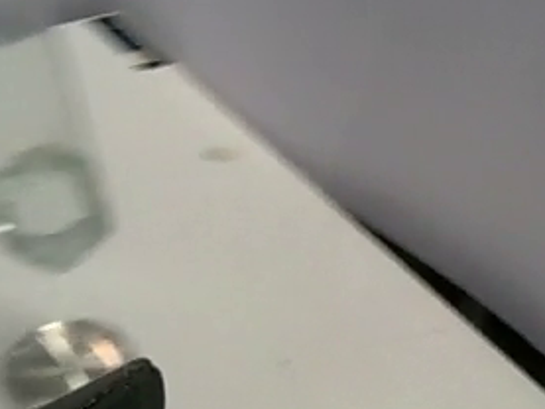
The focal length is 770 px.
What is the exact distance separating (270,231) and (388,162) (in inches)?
5.14

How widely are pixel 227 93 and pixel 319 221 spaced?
0.643ft

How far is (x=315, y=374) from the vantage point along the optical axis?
2.067 feet

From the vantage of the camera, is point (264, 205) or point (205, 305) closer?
point (205, 305)

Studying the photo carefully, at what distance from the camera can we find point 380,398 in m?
0.618

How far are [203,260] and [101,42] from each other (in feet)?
1.160

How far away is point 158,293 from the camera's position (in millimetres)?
674

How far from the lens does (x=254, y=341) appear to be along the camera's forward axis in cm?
64.8

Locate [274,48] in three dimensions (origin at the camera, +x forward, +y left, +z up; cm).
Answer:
(79.6, -0.4, 15.3)

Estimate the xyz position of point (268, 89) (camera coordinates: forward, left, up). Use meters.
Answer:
(0.824, 0.002, 0.117)

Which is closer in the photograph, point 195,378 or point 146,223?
point 195,378

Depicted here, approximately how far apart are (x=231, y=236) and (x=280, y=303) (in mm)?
90

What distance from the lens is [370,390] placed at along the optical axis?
624mm

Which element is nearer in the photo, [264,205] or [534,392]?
[534,392]

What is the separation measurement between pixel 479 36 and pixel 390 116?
0.131 m

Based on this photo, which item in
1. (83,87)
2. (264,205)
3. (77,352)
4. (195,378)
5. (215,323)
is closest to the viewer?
(77,352)

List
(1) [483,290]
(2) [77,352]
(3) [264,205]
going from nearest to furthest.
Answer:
(2) [77,352]
(1) [483,290]
(3) [264,205]

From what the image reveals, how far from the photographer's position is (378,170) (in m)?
0.756

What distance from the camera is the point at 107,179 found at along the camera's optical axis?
2.532ft

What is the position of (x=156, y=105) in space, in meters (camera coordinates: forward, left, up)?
(0.869, 0.120, 0.103)

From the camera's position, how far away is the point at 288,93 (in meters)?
0.805

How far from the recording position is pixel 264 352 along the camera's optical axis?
2.099 ft

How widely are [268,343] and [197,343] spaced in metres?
0.058
